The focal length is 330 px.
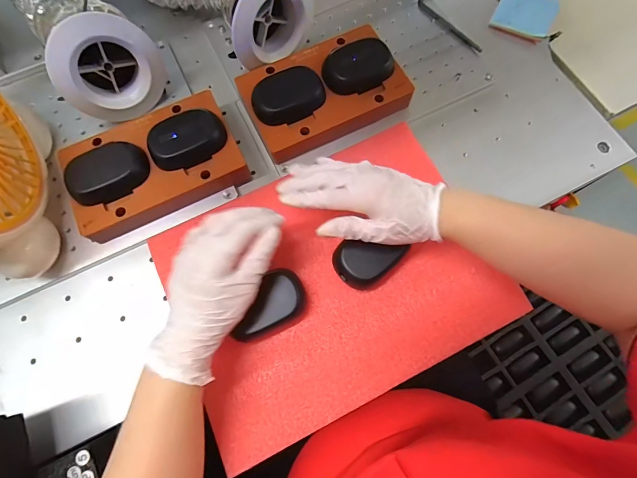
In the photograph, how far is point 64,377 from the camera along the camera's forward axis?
35.4cm

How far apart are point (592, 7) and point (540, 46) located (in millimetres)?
166

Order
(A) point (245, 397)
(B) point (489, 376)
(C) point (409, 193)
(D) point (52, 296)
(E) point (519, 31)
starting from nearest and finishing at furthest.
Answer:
1. (C) point (409, 193)
2. (A) point (245, 397)
3. (D) point (52, 296)
4. (E) point (519, 31)
5. (B) point (489, 376)

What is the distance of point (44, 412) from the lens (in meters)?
0.337

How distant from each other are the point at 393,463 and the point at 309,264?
0.198 m

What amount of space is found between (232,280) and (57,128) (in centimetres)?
36.8

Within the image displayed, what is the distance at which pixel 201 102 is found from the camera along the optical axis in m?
0.404

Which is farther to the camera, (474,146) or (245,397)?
(474,146)

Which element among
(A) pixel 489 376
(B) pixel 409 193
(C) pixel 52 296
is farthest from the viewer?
(A) pixel 489 376

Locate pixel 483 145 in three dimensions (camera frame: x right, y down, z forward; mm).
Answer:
(211, -120, 420)

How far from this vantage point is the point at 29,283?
370mm

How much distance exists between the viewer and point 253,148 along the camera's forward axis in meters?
0.424

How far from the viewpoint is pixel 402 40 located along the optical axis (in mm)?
461

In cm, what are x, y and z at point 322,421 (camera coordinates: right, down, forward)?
(0.4, 17.6, 31.6)

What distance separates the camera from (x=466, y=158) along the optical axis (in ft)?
1.362

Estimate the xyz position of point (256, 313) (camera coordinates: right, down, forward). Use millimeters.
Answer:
(-62, 74, 330)

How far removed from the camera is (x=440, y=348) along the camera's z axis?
33.6 cm

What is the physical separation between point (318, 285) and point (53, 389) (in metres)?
0.302

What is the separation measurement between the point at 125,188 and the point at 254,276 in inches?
8.04

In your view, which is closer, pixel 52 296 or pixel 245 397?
pixel 245 397

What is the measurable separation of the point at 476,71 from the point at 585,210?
1.214 m

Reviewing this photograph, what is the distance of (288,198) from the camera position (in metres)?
0.300

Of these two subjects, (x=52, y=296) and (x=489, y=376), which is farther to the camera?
(x=489, y=376)
